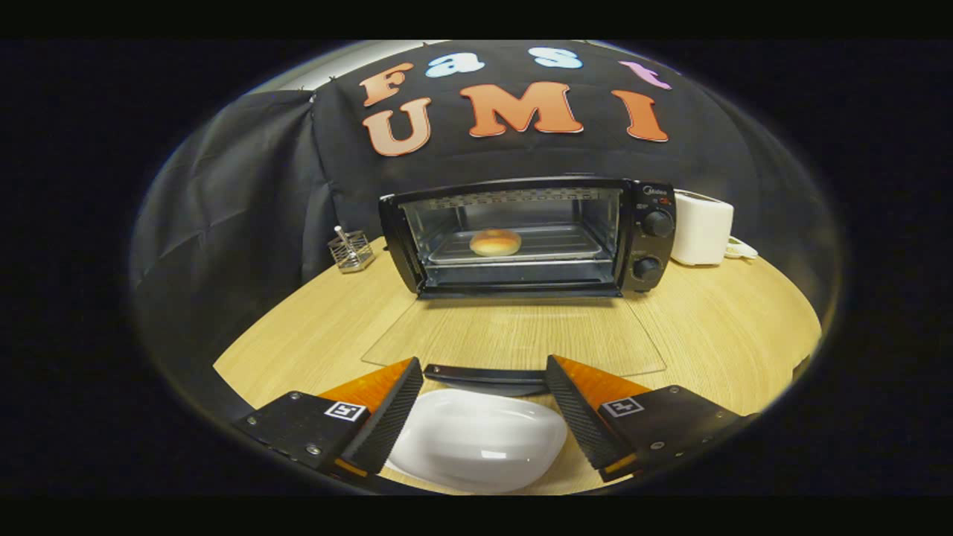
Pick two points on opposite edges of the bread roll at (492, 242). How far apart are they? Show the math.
Real size ~ 7.3 cm
Edges: (469, 244), (520, 241)
Size in the image = sqrt((520 - 469)**2 + (244 - 241)**2) = 51 px
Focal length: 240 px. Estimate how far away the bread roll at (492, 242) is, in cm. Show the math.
Depth = focal length * real size / size in the image = 240 * 7.3 / 51 = 34.4 cm
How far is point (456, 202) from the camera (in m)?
0.269
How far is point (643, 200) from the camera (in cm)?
20.9
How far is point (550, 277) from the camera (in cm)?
31.6
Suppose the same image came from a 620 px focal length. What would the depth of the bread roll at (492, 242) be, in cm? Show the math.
Depth = focal length * real size / size in the image = 620 * 7.3 / 51 = 88.7 cm
